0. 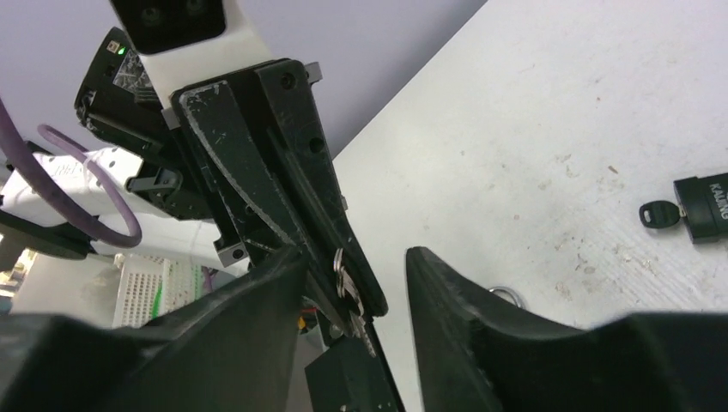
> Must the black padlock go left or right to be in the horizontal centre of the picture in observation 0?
left
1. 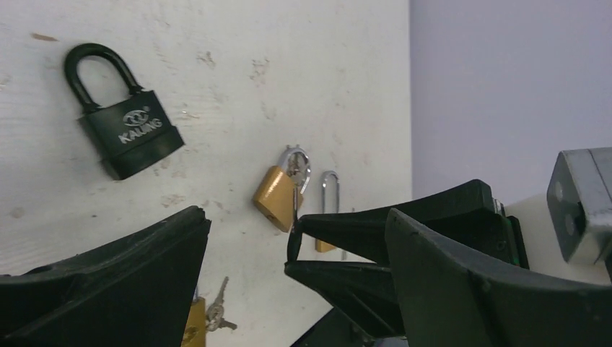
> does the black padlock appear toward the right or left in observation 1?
left
